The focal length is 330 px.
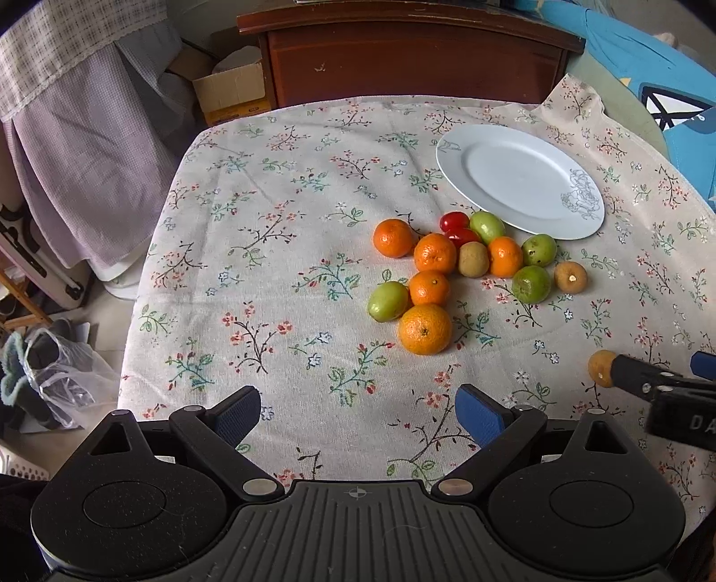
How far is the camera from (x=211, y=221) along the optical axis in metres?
0.295

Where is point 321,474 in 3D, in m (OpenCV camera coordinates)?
(-0.022, 0.097, 0.178)

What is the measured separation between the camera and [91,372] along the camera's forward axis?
0.408 m

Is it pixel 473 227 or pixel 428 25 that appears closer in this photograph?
pixel 473 227

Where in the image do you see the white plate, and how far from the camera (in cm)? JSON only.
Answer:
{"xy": [519, 179], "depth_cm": 32.1}

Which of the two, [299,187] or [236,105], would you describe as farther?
[236,105]

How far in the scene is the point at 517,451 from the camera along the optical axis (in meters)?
0.070

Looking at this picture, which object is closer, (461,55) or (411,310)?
(411,310)

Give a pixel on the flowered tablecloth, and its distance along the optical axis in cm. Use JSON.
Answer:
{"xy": [278, 251], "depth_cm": 27.3}

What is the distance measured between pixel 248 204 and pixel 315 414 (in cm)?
21.7

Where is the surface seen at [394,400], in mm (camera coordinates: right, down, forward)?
(22, 57, 203)

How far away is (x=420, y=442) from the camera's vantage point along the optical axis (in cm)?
18.8

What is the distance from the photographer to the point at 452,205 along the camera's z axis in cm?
30.2

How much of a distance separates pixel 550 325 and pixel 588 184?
8.75 inches

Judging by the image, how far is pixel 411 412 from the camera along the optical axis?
198mm

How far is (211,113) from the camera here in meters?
0.485

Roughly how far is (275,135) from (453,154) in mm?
224

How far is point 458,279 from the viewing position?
0.253 metres

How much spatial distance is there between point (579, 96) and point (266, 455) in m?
0.563
